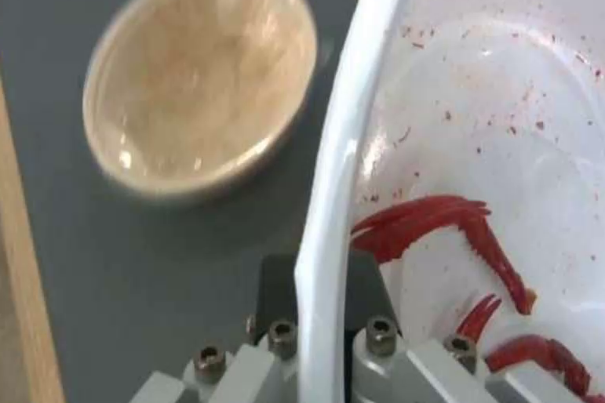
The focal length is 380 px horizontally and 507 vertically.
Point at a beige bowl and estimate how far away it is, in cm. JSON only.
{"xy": [196, 74], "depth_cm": 36.1}
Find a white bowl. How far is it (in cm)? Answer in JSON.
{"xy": [531, 81], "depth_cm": 16.4}
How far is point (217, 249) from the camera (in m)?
0.326
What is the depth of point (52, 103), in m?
0.338
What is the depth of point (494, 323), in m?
0.171
